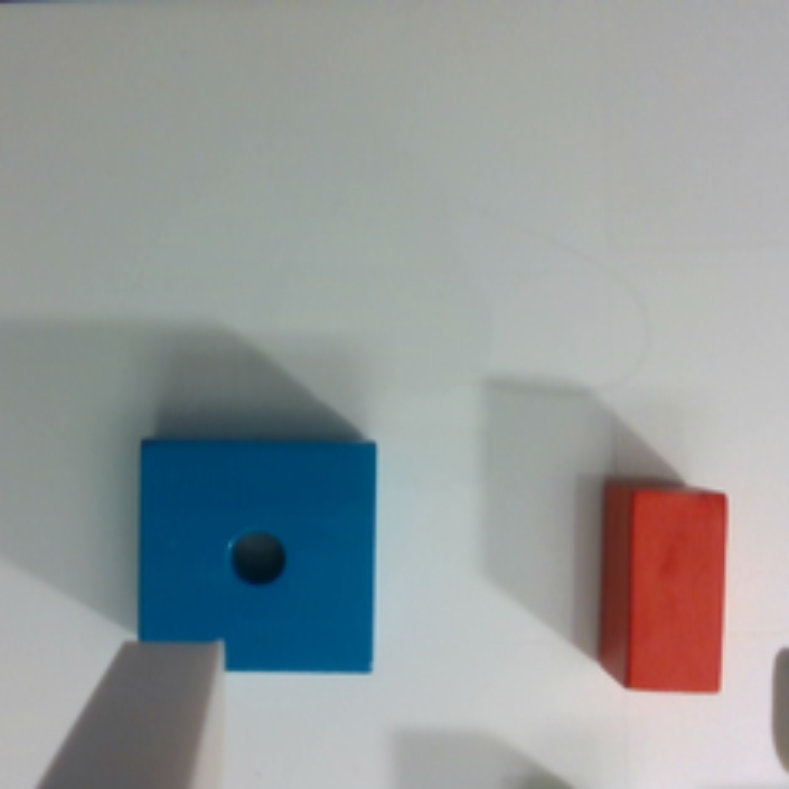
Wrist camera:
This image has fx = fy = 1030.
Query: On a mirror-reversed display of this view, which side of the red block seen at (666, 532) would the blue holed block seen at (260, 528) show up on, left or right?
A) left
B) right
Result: B) right
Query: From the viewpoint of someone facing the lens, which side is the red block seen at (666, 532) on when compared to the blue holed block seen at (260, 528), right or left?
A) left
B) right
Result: A) left
